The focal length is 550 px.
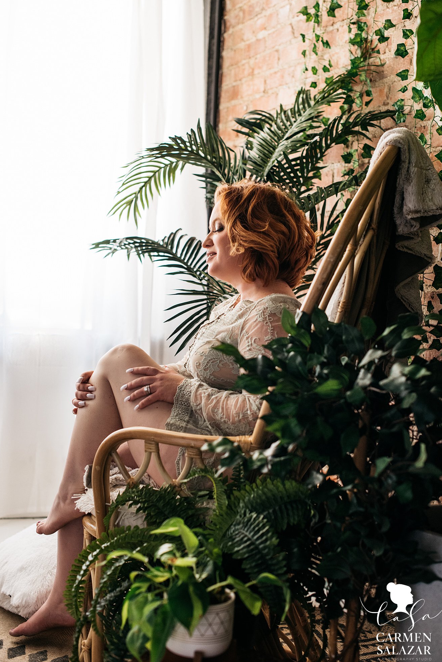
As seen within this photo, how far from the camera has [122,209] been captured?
2508 mm

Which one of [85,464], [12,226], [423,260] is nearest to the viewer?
[423,260]

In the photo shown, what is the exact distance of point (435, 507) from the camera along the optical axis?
1.12 meters

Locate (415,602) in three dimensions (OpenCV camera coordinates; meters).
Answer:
(0.31, 0.43, 0.89)

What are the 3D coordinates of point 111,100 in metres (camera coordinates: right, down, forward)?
(-0.55, -1.16, 2.80)

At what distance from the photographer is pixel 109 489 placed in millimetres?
1249

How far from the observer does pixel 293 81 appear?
265 centimetres

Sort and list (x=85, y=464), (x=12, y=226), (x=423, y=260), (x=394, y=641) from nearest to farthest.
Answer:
1. (x=394, y=641)
2. (x=423, y=260)
3. (x=85, y=464)
4. (x=12, y=226)

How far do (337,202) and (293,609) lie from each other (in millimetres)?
1484

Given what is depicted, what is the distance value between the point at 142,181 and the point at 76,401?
73.3 inches

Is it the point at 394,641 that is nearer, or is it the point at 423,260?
the point at 394,641

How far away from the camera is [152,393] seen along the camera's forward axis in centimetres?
136

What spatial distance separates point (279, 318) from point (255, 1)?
2314 mm

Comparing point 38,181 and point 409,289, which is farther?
point 38,181

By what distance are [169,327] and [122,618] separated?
2238mm

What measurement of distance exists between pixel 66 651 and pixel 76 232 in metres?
1.85

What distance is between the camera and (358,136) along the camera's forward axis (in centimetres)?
223

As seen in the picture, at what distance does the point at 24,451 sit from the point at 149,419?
60.5 inches

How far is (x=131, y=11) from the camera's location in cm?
279

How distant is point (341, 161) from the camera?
2.33 meters

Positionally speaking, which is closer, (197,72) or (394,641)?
(394,641)

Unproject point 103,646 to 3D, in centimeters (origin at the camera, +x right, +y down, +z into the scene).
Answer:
(-24, 65, 114)

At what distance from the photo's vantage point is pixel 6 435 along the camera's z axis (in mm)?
2595
